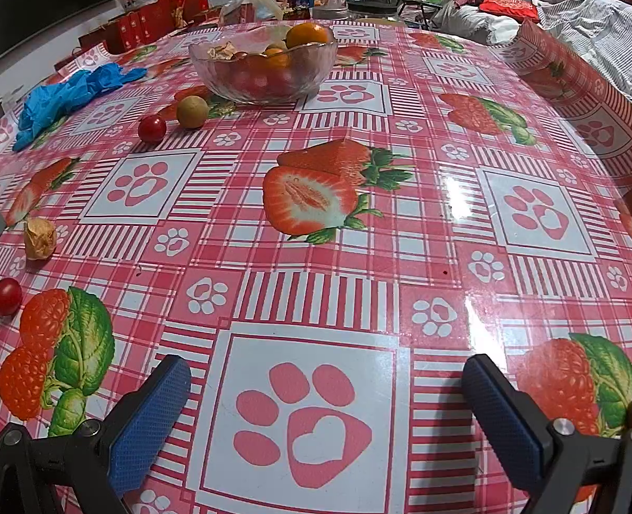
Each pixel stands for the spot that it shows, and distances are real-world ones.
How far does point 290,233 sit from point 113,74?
1.384ft

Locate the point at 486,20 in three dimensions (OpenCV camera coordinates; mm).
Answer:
(900, -1288, 1205)

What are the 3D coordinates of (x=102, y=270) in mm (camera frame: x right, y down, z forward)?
(-113, 6, 144)

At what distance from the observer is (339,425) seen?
99 millimetres

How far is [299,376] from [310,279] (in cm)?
4.3

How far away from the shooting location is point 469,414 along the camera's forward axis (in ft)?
0.321

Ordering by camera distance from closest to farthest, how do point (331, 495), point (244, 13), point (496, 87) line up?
point (331, 495) < point (496, 87) < point (244, 13)

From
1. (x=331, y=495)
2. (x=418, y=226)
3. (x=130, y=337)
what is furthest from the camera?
(x=418, y=226)

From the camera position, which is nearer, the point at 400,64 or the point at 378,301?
the point at 378,301

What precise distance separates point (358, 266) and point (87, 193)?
0.642 ft

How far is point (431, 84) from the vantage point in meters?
0.271

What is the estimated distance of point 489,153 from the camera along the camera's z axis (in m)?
0.196

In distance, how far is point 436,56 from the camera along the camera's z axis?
335 millimetres

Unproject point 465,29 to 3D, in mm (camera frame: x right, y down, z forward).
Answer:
(927, -1452, 1501)

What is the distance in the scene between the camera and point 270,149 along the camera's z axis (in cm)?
19.8

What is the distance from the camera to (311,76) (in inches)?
8.69

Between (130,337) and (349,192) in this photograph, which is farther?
(349,192)

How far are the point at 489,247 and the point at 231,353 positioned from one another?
130 mm

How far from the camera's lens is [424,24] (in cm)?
169.0

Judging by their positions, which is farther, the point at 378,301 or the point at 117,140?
the point at 117,140

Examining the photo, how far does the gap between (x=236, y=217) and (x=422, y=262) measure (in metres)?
0.094

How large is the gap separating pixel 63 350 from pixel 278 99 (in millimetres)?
224

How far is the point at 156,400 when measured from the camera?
0.082 meters
